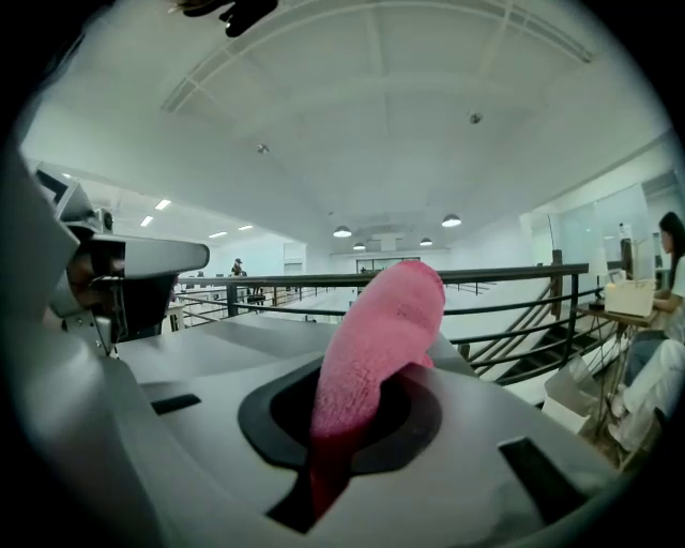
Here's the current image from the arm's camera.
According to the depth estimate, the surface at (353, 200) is 5.2m from the camera.
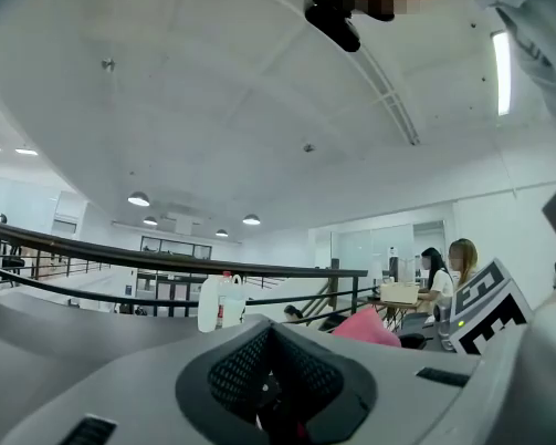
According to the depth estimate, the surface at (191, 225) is 6.3m from the camera.
